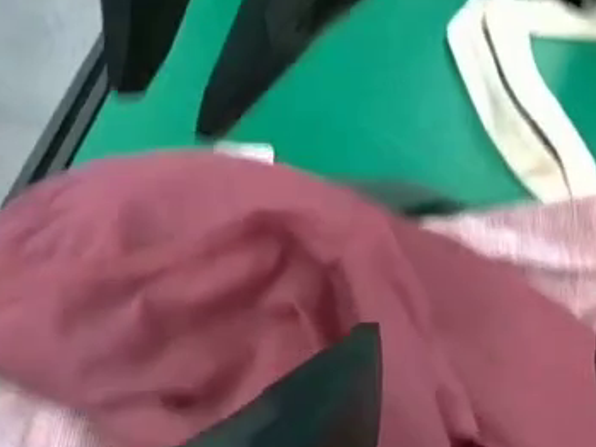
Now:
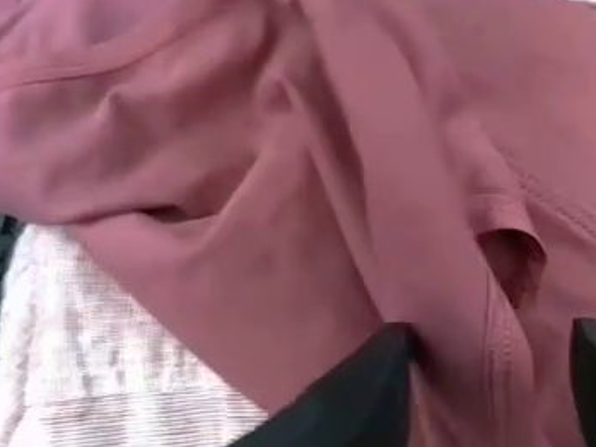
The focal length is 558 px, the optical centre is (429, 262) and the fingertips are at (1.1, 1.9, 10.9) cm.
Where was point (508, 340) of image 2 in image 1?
out of view
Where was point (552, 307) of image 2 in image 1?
out of view
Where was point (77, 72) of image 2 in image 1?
[113, 279]
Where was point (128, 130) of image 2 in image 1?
[154, 330]
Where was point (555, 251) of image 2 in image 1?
out of view
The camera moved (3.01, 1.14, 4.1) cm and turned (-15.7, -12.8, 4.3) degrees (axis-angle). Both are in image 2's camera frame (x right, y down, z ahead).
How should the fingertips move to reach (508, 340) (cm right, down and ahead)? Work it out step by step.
Same point in image 1: out of view, so can't triangulate
Estimated depth ≈ 10.2 cm
Right of the camera = (x - centre x) · depth / focal length = (508 - 429) · 10.2 / 558 = 1.4 cm
Down from the camera = (y - centre y) · depth / focal length = (340 - 262) · 10.2 / 558 = 1.4 cm
Offset = (right, down, depth) - fingertips = (1.4, 1.4, 10.2) - (1.1, 1.9, 10.9) = (0.3, -0.5, -0.7) cm
If I closed now, would that point be between the fingertips? yes
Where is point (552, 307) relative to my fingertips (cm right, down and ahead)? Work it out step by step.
Same point in image 1: out of view, so can't triangulate
Estimated depth ≈ 12.9 cm
Right of the camera = (x - centre x) · depth / focal length = (552 - 429) · 12.9 / 558 = 2.8 cm
Down from the camera = (y - centre y) · depth / focal length = (307 - 262) · 12.9 / 558 = 1.0 cm
Offset = (right, down, depth) - fingertips = (2.8, 1.0, 12.9) - (1.1, 1.9, 10.9) = (1.7, -0.9, 2.0) cm
If I closed now, would that point be between the fingertips? no
